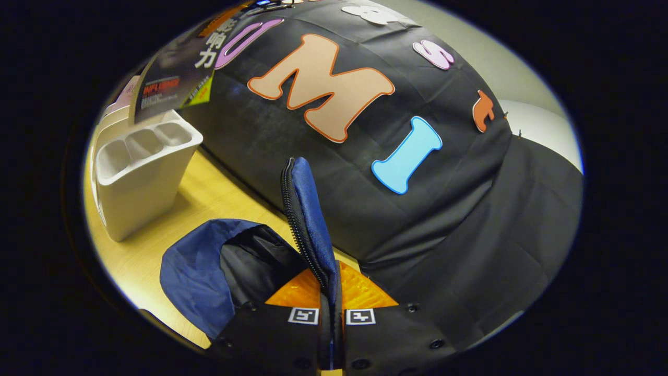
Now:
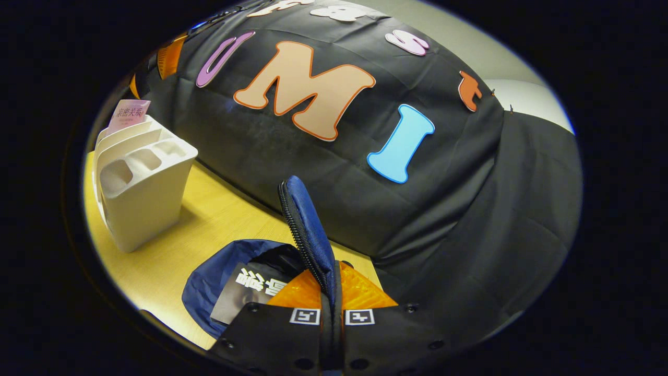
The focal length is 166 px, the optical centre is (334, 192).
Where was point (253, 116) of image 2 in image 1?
[264, 106]
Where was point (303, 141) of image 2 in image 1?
[312, 139]
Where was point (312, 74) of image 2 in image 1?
[333, 72]
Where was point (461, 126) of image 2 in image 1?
[467, 145]
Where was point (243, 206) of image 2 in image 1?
[239, 197]
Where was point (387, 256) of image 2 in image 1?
[374, 261]
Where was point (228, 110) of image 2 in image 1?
[239, 96]
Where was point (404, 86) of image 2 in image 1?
[421, 98]
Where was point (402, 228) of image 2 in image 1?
[392, 237]
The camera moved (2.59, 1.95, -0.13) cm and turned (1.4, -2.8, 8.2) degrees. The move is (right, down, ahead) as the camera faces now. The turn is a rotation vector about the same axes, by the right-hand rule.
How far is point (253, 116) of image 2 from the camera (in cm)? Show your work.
Match in image 1: (264, 106)
Lens distortion: too large to triangulate
Depth by eye: about 44.2 cm
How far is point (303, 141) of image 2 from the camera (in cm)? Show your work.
Match in image 1: (312, 139)
Lens distortion: too large to triangulate
Depth by eye: about 48.9 cm
